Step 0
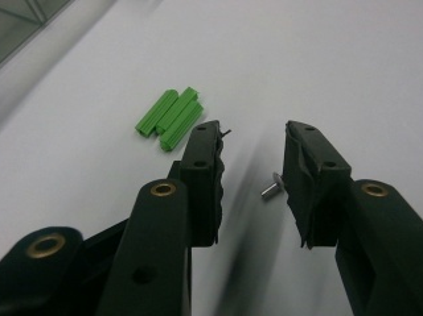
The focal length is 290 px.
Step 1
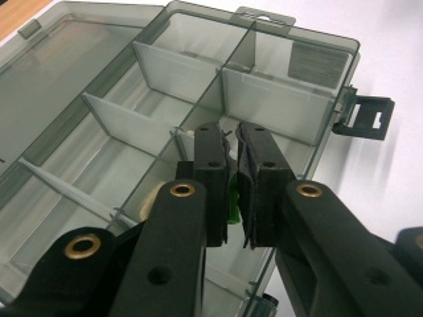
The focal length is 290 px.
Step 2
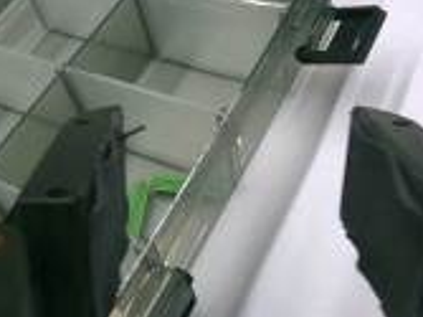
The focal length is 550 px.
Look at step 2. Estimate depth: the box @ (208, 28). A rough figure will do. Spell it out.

Two hundred seventeen millimetres

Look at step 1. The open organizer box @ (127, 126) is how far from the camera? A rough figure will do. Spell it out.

One hundred sixty-seven millimetres

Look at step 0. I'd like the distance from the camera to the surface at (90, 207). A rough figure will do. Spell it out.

One hundred twelve millimetres

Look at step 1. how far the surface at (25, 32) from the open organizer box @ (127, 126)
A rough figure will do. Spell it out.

One hundred seventy-eight millimetres

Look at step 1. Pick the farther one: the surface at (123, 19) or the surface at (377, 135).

The surface at (123, 19)

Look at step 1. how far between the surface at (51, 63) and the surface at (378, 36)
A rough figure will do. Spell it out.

Two hundred seventy-one millimetres

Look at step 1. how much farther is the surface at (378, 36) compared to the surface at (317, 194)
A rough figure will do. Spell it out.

One hundred fifty-one millimetres

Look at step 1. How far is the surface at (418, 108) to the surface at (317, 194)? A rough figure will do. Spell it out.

One hundred fifty-nine millimetres

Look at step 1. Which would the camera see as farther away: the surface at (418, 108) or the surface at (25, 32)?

The surface at (25, 32)

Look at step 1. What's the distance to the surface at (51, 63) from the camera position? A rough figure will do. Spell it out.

Two hundred forty-four millimetres

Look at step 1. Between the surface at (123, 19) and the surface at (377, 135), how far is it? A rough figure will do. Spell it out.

Two hundred twenty-seven millimetres

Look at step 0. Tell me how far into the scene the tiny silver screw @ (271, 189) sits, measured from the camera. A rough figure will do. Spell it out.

One hundred twelve millimetres

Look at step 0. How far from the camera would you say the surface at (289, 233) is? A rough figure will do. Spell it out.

One hundred six millimetres

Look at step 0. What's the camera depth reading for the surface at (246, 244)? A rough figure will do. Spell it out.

One hundred four millimetres

